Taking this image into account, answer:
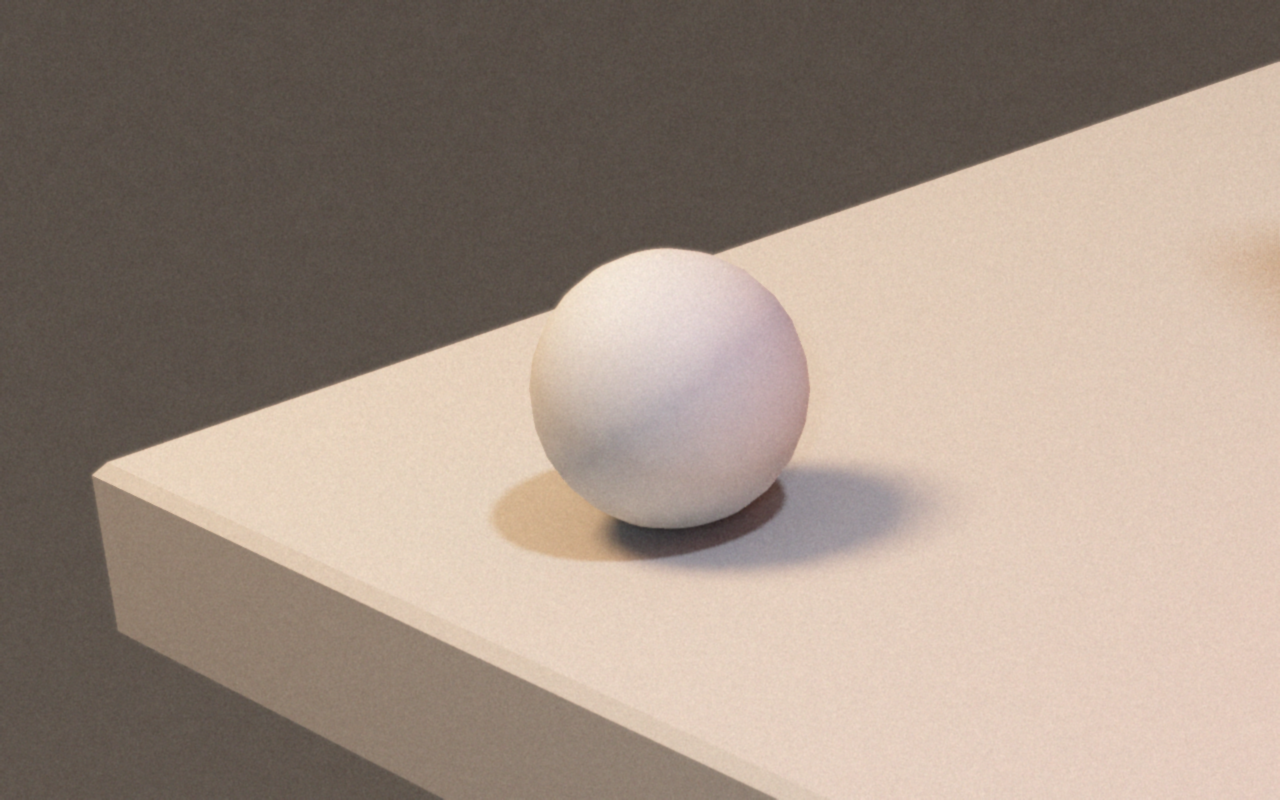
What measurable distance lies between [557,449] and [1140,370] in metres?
0.100

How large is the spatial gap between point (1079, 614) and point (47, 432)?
2.549m

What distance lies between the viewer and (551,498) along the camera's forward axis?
80.8 cm

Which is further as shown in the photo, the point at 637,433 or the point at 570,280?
the point at 570,280

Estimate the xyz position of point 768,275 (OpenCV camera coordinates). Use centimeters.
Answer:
(2.1, -2.0, 89.0)

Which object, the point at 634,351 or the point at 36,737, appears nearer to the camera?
the point at 634,351

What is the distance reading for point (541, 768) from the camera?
0.754m

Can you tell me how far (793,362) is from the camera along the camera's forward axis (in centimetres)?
77.8

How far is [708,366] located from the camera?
768 millimetres

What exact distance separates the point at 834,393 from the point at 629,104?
9.531ft

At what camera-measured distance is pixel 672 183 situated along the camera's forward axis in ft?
11.674

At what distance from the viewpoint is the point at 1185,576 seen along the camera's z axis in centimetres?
75.0

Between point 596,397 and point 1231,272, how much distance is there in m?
0.137

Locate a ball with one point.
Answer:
(669, 388)

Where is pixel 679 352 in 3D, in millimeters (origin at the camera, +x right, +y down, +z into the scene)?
(5, -7, 767)

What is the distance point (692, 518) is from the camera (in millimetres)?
779

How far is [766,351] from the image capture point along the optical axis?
77.3 centimetres

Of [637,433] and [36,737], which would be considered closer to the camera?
[637,433]
